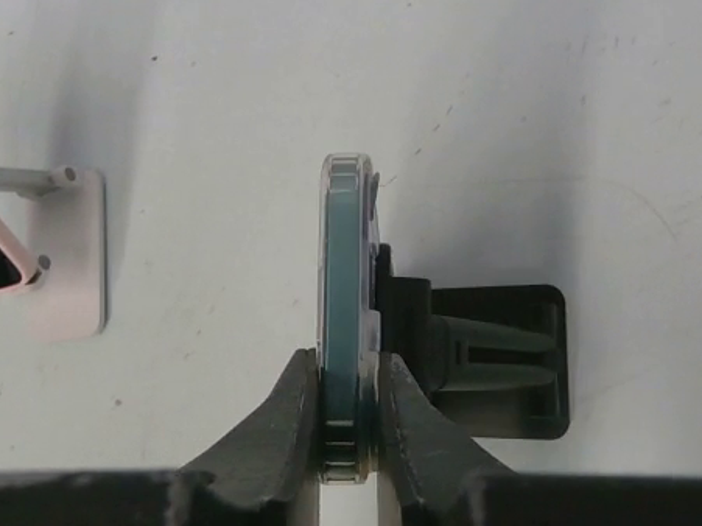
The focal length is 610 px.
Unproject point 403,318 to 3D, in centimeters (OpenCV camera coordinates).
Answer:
(1.7, 1.8, 19.7)

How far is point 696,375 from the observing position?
0.25m

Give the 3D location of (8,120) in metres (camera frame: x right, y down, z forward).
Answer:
(-0.251, -0.104, 0.450)

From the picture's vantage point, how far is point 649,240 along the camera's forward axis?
26.6 centimetres

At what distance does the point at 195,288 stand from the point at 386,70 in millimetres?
164

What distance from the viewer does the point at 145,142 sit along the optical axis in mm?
393

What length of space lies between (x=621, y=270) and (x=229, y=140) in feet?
0.75

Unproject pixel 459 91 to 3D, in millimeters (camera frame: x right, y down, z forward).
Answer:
(55, -87, 314)

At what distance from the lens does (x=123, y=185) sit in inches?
15.49

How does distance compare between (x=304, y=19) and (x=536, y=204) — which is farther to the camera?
(x=304, y=19)

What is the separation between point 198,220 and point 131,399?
0.12m

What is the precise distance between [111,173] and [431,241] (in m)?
0.22

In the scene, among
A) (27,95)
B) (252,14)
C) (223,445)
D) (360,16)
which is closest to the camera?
(223,445)

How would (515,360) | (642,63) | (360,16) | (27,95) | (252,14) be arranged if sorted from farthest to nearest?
(27,95) > (252,14) > (360,16) > (642,63) > (515,360)

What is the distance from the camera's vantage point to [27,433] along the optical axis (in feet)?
1.28

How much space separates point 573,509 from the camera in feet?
0.10

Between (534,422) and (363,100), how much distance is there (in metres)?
0.19

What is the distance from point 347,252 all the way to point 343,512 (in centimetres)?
21.0

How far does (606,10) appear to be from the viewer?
0.29 metres

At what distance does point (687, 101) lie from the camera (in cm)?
27.0

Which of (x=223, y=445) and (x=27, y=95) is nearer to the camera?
(x=223, y=445)

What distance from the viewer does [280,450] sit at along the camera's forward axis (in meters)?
0.08
